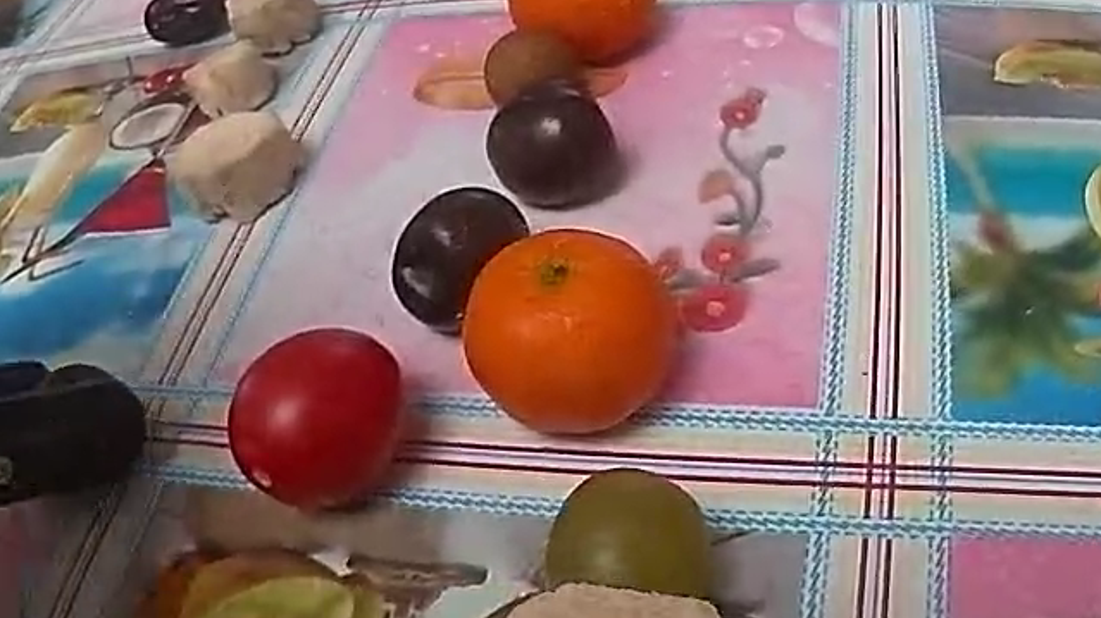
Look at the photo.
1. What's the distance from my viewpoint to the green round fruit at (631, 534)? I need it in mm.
147 millimeters
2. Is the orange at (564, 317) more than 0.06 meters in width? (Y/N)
N
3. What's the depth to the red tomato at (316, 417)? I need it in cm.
16.7 centimeters
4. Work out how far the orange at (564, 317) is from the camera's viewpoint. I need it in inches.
6.5 inches
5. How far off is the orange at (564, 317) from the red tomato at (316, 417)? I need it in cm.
4.3 centimeters
